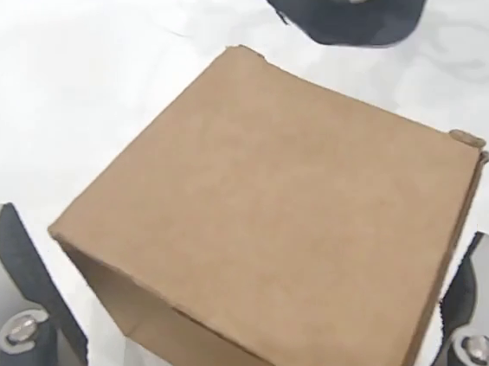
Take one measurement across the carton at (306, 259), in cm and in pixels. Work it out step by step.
True size ≈ 8.1 cm
Endpoints: (97, 177), (434, 309)
Apparent size = √((434 - 97)² + (309 - 177)²) = 362 px
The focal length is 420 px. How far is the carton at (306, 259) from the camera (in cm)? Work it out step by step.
Distance from the camera = focal length × true size / apparent size = 420 × 8.1 / 362 = 9.4 cm
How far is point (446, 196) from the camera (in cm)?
9.9
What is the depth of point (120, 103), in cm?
23.1
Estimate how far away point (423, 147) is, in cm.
10.6
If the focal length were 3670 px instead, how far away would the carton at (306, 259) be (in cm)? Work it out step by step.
Distance from the camera = focal length × true size / apparent size = 3670 × 8.1 / 362 = 82.1 cm
